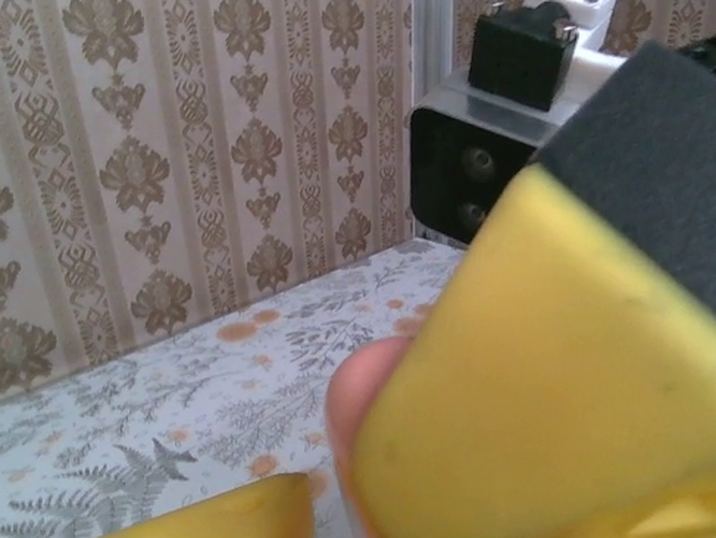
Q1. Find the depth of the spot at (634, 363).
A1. ~0.046m.

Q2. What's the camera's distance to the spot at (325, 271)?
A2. ~0.788m.

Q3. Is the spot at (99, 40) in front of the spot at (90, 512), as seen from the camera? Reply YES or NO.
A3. NO.

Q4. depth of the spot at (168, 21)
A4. ~0.565m.

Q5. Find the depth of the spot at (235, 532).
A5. ~0.071m.

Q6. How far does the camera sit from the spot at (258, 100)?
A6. ~0.652m.

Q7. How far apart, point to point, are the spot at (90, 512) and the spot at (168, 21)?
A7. ~0.434m.

